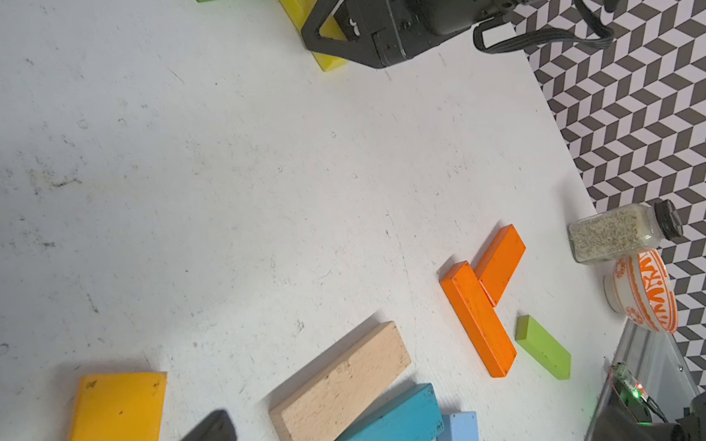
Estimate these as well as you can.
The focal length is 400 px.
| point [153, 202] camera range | 0.213m. |
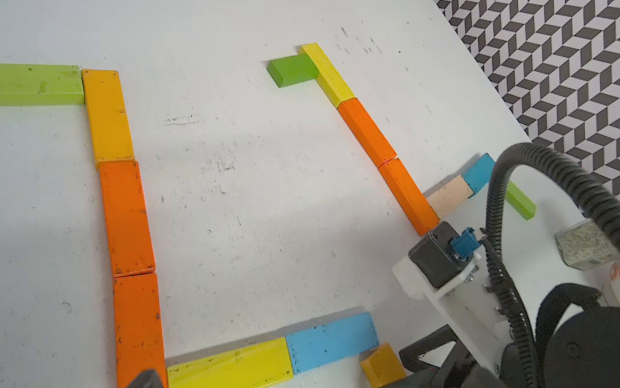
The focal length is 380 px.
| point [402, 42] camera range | 0.658m. |
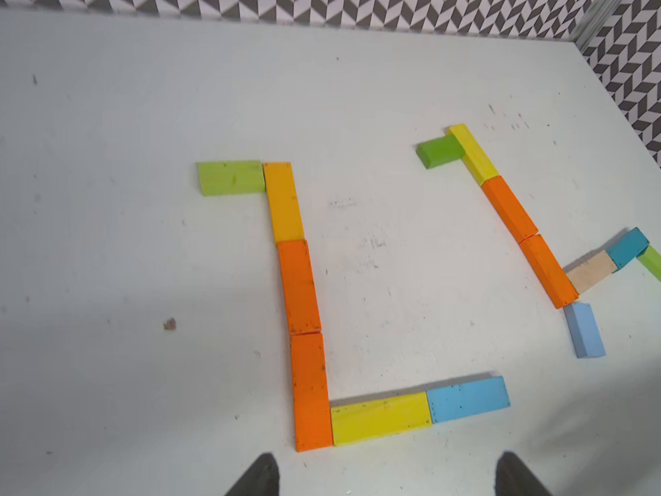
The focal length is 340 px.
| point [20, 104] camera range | 0.381m. |
